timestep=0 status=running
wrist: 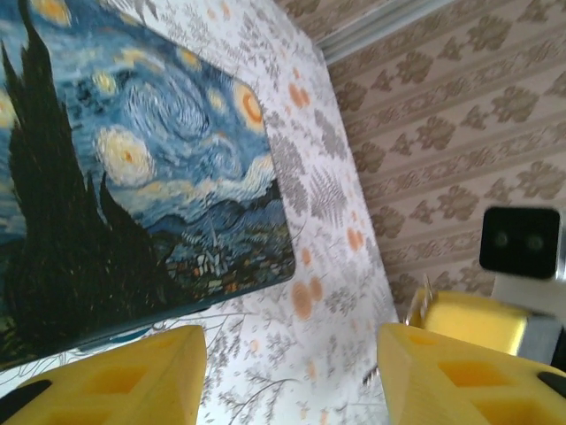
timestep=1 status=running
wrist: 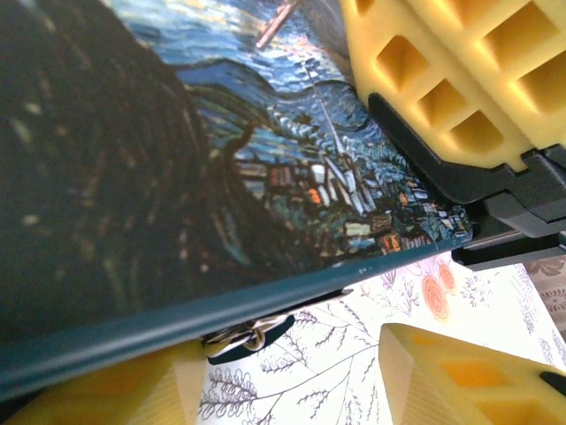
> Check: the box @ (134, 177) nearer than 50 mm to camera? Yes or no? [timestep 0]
no
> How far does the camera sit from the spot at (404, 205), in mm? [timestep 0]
689 mm
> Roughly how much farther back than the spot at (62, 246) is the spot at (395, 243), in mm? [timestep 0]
597 mm
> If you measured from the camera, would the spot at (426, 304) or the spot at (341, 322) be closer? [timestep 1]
the spot at (341, 322)
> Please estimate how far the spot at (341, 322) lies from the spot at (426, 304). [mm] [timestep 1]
101 mm
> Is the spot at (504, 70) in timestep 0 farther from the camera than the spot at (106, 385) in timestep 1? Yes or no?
yes
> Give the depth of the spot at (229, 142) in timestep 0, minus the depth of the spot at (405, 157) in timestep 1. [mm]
96 mm
